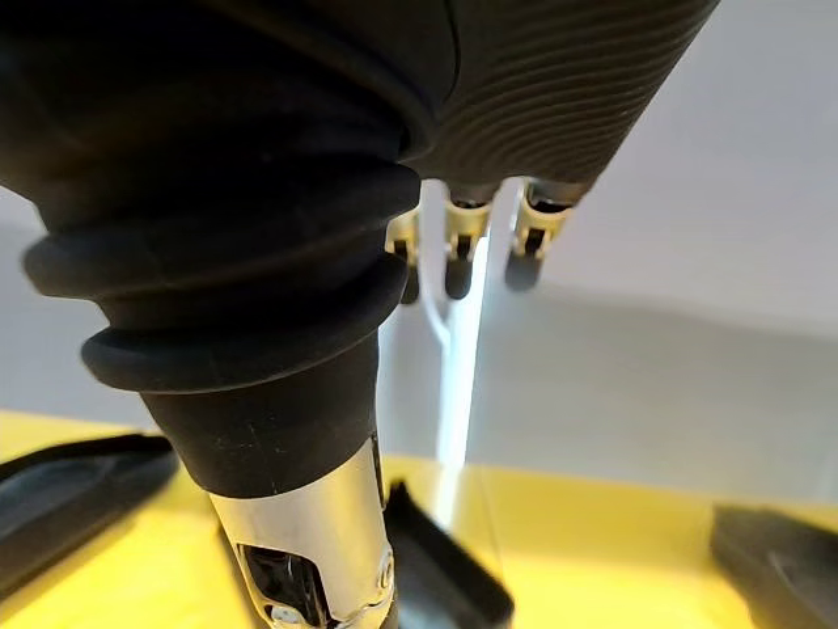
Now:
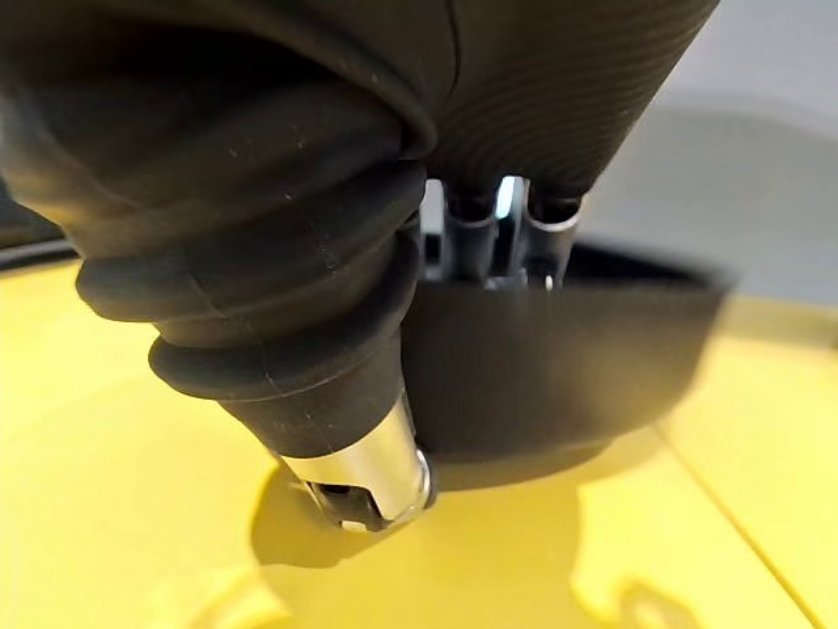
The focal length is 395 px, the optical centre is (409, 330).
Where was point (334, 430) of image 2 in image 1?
on the gripper
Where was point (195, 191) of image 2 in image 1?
on the gripper
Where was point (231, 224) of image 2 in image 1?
on the gripper
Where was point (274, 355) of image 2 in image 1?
on the gripper
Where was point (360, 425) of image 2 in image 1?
on the gripper
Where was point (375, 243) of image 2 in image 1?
on the gripper
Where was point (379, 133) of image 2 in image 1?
on the gripper
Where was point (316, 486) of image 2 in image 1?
on the gripper
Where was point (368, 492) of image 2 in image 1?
on the gripper
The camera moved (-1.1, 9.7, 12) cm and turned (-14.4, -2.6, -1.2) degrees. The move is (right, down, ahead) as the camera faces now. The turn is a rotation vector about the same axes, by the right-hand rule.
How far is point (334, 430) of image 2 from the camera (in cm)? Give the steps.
In image 1: it moves with the camera, so can't triangulate
Depth by eye ≈ 7.3 cm
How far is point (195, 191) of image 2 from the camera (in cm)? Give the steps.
In image 1: it moves with the camera, so can't triangulate
Depth by eye ≈ 4.5 cm
